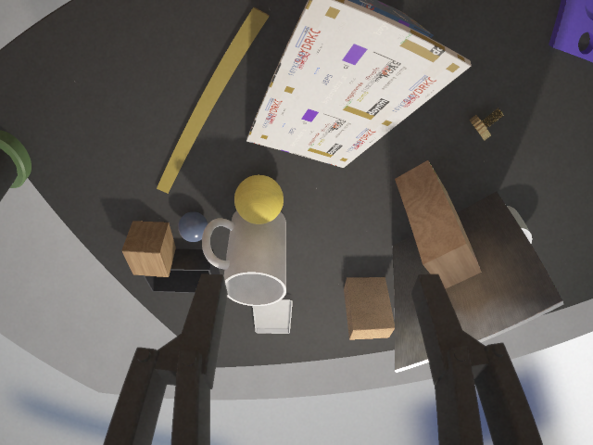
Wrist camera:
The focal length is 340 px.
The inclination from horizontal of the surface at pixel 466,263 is 0°.
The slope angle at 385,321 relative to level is 90°.
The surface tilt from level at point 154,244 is 90°.
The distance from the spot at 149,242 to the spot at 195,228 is 72 mm.
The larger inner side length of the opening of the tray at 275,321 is 138 mm.
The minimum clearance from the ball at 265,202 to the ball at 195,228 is 59 mm.
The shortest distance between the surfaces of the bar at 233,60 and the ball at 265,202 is 69 mm.
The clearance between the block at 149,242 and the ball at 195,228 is 24 mm.
